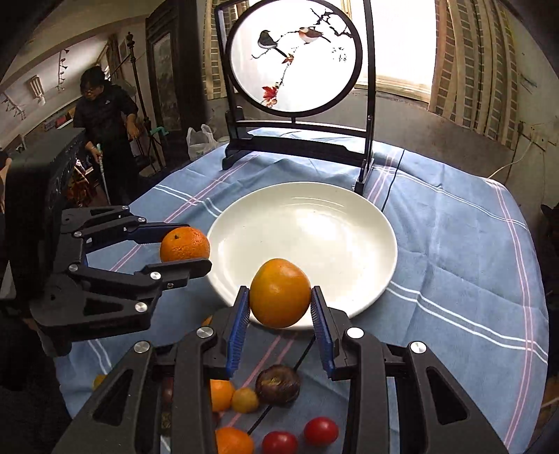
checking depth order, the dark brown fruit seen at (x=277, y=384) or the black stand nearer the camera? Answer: dark brown fruit
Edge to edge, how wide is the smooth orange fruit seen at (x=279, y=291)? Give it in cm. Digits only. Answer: 3.5
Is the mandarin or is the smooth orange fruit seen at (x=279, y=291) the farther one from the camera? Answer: mandarin
